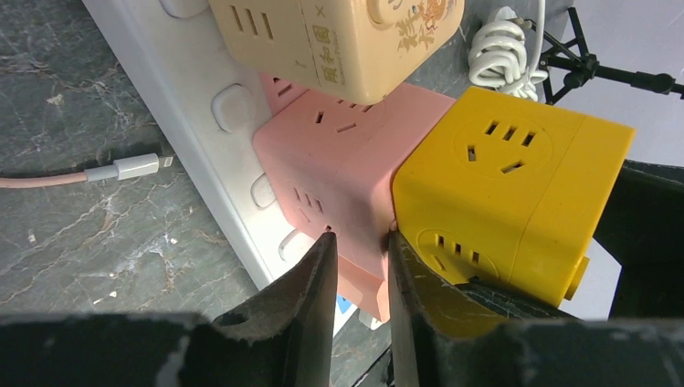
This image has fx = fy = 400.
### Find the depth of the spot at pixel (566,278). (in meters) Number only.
0.108

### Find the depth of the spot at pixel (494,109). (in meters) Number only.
0.140

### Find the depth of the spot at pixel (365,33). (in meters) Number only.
0.090

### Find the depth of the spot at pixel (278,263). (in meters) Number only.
0.203

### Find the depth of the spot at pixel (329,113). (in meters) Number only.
0.153

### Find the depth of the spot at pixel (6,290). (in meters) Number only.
0.140

